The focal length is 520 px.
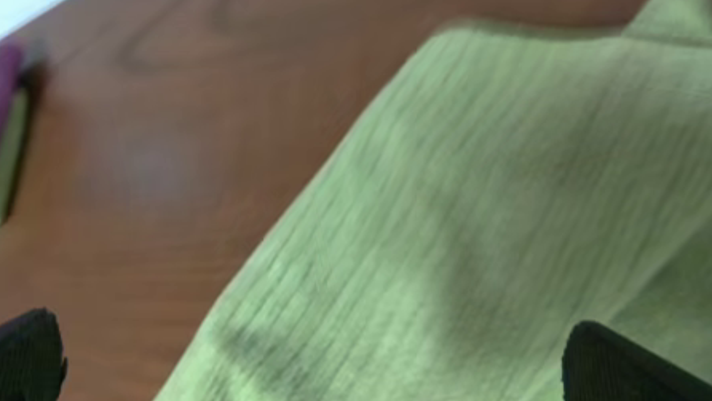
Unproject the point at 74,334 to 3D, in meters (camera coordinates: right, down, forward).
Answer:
(-0.161, 0.077, 0.286)

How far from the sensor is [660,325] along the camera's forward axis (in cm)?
15.7

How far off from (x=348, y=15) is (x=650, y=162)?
0.151 metres

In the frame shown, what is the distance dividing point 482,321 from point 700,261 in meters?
0.064

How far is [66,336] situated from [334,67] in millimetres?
217

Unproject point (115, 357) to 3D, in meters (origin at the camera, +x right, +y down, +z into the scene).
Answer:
(-0.125, 0.082, 0.264)

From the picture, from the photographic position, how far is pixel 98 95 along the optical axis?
0.355m

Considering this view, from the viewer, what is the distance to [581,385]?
96mm

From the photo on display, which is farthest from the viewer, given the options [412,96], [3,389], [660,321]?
[412,96]

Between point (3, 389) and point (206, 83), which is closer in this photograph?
point (3, 389)

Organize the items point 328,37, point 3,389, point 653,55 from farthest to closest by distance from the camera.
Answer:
point 328,37 > point 653,55 > point 3,389

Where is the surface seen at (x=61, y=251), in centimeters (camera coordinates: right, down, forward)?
(-18.9, 3.3, 31.8)

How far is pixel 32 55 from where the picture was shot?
17.21 inches

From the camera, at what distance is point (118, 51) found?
36.0 centimetres

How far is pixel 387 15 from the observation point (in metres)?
0.242

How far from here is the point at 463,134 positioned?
7.89 inches

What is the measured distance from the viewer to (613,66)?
18.4cm

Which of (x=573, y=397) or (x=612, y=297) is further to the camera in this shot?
(x=612, y=297)

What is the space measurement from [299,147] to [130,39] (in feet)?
0.659

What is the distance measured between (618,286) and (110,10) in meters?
0.393

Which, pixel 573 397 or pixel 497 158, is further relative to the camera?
pixel 497 158

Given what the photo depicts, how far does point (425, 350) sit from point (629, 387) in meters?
0.103

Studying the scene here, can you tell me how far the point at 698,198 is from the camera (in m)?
0.161
